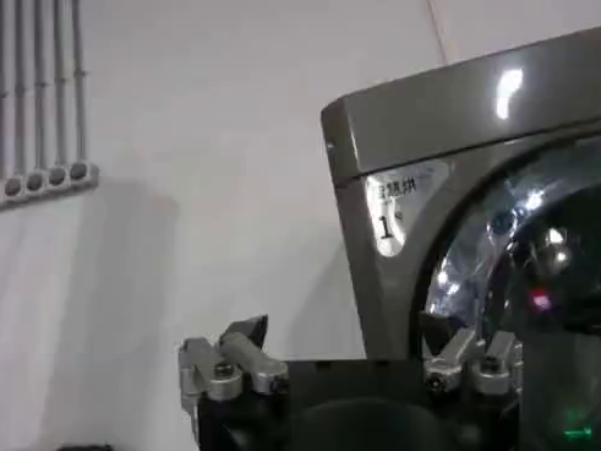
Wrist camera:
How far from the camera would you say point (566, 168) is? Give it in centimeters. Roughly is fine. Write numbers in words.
forty-eight centimetres

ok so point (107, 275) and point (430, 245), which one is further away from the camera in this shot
point (107, 275)

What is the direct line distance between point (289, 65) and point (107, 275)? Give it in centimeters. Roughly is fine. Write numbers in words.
one hundred three centimetres

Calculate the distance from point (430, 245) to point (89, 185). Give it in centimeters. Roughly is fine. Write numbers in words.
one hundred forty-six centimetres

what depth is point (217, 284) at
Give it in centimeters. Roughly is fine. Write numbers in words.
one hundred forty-two centimetres

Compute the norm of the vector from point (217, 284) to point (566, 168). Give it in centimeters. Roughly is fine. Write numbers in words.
one hundred sixteen centimetres

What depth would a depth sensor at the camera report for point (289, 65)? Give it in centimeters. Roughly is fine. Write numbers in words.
one hundred fifty centimetres

